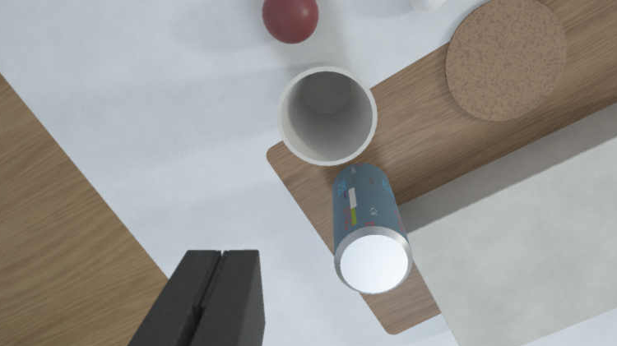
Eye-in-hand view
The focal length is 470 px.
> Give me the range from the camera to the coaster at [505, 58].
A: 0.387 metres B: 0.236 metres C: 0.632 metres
A
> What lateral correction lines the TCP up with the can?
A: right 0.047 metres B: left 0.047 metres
A
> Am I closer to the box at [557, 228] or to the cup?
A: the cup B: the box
A
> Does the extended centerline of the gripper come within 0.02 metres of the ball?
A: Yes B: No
B
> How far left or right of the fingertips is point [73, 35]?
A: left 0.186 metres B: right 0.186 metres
A
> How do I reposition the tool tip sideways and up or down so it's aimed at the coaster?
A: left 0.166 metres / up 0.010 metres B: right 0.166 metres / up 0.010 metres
B
